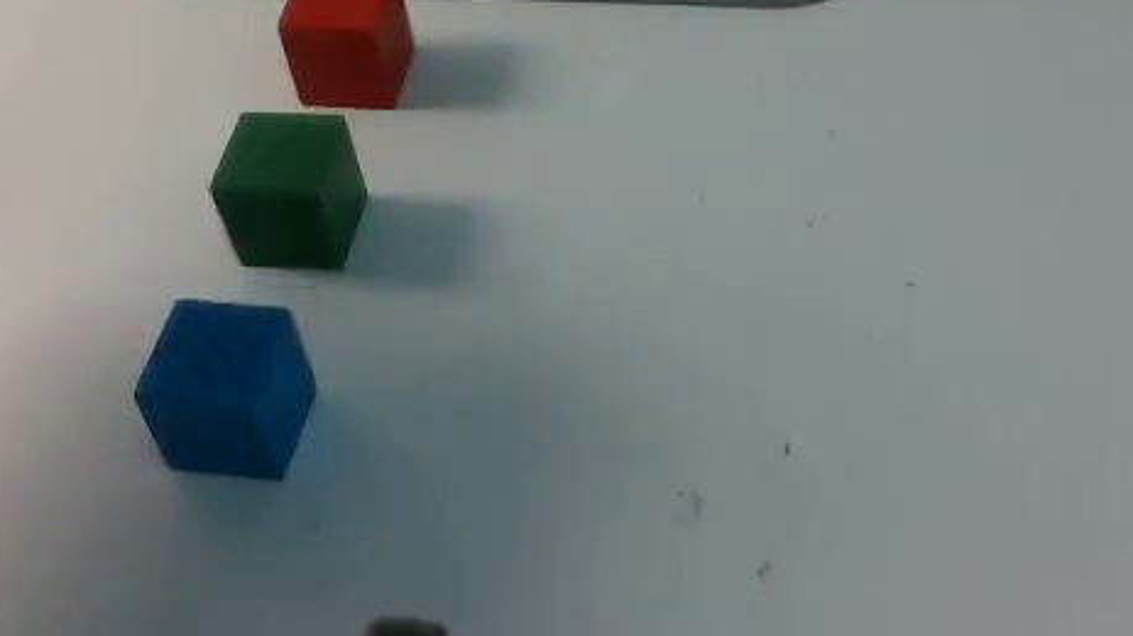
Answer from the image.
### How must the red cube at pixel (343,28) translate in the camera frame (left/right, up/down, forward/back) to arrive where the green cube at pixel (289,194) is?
Left: 1.7 cm, down: 8.4 cm, back: 6.8 cm.

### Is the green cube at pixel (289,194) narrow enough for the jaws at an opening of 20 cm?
Yes.

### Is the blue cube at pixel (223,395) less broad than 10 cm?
Yes.

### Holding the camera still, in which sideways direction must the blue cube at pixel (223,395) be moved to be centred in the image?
Right.

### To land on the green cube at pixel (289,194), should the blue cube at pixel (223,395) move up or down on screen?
Up.

